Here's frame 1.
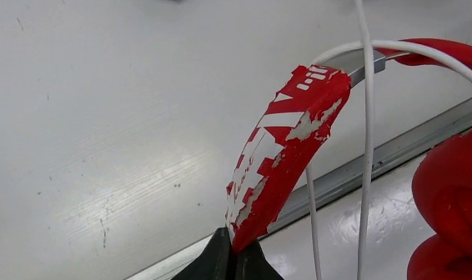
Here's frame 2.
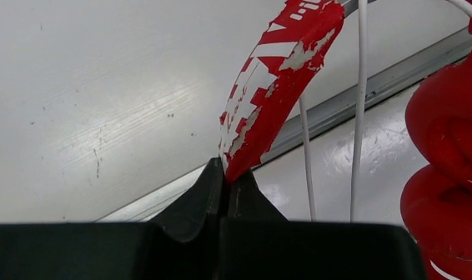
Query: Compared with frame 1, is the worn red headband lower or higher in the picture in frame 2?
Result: higher
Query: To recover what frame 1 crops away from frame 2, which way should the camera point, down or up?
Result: down
